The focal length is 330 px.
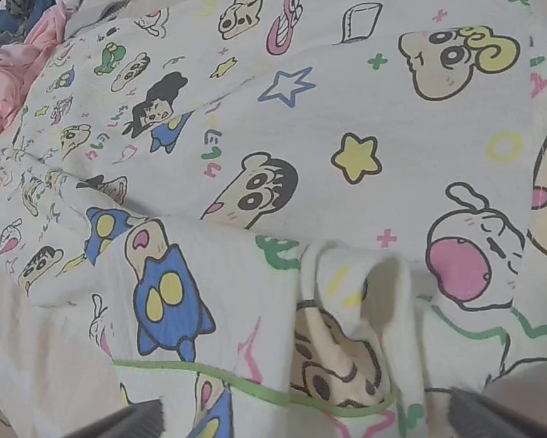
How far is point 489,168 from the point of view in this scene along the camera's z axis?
0.099 metres

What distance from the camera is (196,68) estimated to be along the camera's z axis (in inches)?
9.89

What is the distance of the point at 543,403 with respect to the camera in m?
0.081

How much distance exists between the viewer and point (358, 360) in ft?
0.269

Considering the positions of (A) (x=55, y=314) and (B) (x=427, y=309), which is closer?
(B) (x=427, y=309)

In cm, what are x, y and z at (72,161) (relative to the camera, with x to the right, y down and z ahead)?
(-16.6, -4.9, 24.7)

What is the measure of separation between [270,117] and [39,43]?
0.637 metres

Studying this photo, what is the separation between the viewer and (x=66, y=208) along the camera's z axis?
0.205 metres

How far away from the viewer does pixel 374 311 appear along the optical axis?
88 millimetres

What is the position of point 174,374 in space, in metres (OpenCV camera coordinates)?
(-0.039, 0.059, 0.116)

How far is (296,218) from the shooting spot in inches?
5.32

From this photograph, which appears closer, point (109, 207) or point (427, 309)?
point (427, 309)

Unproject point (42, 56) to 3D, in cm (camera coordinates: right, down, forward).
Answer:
(-41.8, -29.5, 49.0)

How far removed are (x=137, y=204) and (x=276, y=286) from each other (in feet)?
0.440

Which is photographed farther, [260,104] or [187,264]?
[260,104]

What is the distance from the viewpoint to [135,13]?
0.382 metres

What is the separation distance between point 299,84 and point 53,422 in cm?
26.1

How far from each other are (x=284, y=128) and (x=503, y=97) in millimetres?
96

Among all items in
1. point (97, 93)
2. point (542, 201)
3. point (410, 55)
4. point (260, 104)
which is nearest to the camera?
point (542, 201)

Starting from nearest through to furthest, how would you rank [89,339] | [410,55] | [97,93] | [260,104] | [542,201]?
[542,201]
[410,55]
[260,104]
[89,339]
[97,93]

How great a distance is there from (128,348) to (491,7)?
0.710 feet

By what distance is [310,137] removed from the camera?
149 mm

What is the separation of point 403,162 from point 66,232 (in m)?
0.226
